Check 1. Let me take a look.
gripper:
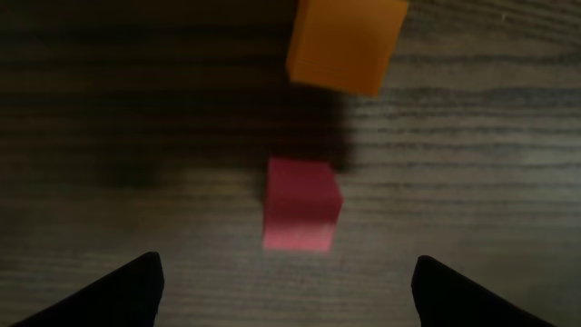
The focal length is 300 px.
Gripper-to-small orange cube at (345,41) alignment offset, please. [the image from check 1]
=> right: 1.5 centimetres, up: 6.9 centimetres
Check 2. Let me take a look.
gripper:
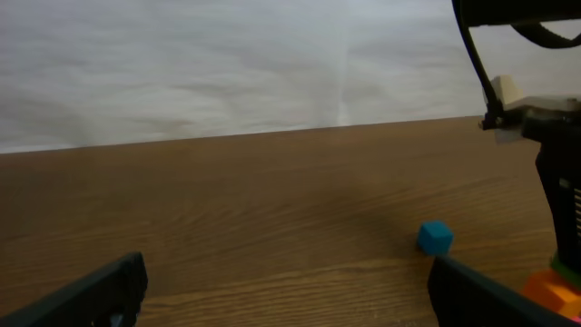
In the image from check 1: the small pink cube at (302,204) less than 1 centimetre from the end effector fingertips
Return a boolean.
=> false
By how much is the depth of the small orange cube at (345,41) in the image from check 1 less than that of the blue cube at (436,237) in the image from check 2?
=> 24.8 centimetres
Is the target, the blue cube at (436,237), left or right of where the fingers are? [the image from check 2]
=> right
